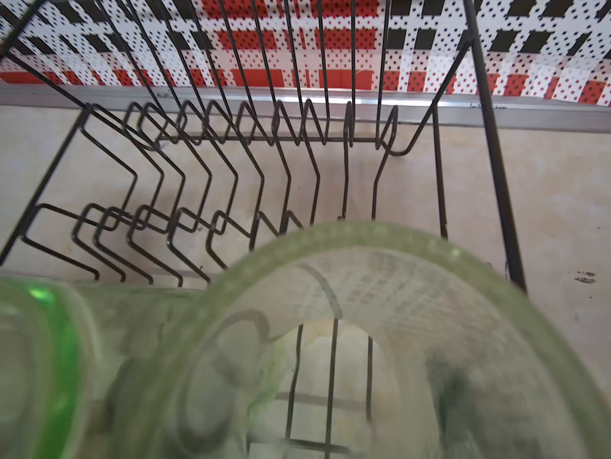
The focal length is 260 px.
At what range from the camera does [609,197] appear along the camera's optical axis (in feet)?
0.657

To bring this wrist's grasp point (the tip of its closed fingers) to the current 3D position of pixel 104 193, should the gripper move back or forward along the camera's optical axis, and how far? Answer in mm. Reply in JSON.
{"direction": "forward", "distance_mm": 202}

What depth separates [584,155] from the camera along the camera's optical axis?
0.712 feet

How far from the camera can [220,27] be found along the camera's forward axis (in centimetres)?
29.5

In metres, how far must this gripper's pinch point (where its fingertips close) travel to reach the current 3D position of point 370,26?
0.303

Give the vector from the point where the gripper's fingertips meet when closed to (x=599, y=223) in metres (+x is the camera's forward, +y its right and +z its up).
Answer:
(0.100, 0.245, 0.054)

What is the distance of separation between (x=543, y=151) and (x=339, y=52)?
9.32 inches

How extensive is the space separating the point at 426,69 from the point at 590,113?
0.587 ft

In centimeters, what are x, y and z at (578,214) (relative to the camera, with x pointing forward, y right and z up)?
(20.1, 24.0, 1.2)

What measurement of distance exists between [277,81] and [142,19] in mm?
155

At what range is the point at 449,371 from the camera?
0.246 ft

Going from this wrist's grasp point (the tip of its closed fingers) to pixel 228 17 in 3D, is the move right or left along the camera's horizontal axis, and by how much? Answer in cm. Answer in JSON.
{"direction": "left", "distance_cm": 9.0}

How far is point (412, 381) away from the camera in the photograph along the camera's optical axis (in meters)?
0.100

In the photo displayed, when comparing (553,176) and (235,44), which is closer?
(553,176)

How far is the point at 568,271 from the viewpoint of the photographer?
188 millimetres

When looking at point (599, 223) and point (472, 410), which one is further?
point (599, 223)

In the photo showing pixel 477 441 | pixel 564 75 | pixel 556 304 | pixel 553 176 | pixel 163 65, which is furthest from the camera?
pixel 163 65

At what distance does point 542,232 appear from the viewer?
202 mm

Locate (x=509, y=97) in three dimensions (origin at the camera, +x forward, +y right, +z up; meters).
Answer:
(0.270, 0.236, 0.143)

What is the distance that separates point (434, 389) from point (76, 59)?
52.4 cm

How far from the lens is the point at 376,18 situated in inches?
9.91

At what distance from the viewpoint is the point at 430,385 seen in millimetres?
84

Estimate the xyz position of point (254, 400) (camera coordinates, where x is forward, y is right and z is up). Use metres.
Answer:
(0.125, -0.023, -0.075)

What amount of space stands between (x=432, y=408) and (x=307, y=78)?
336 millimetres

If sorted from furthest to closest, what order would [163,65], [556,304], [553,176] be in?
[163,65] → [553,176] → [556,304]

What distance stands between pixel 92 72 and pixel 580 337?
0.612m

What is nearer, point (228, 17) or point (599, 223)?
point (599, 223)
